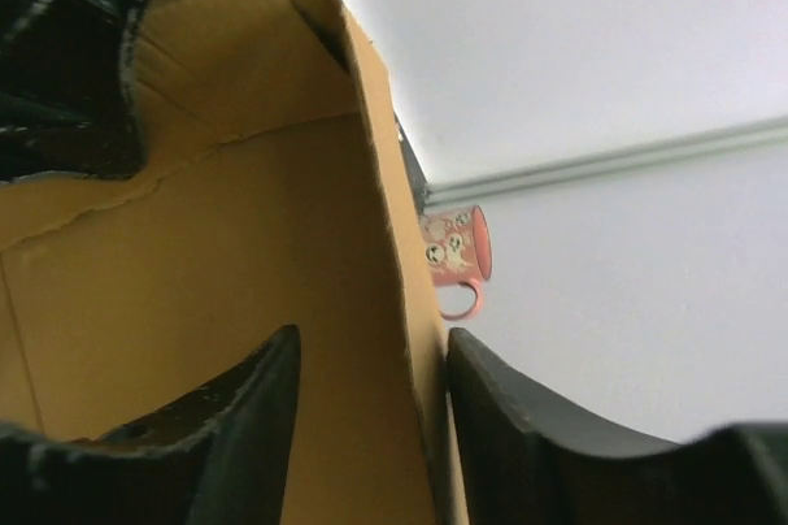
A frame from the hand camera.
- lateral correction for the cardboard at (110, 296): Left
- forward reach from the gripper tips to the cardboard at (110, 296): 1.3 inches
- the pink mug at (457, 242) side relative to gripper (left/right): Right
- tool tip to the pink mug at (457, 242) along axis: 11.7 inches
